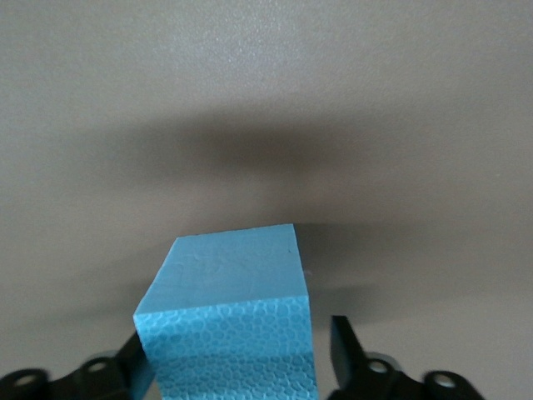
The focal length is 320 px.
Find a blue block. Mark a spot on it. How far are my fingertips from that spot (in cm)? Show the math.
Where the fingertips would meet: pixel (248, 325), depth ≈ 16.4 cm
Blue block: pixel (222, 318), depth ≈ 11.3 cm
Ahead = object depth - fingertip depth = 11.3 - 16.4 = -5.1 cm
Right of the fingertips ≈ -0.6 cm
Down from the fingertips ≈ -2.2 cm
Total distance = √(ahead² + right² + down²) = √((-5.1)² + (-0.6)² + (-2.2)²) = 5.6 cm
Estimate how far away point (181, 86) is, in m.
0.143
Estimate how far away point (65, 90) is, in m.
0.142
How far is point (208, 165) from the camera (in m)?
0.157
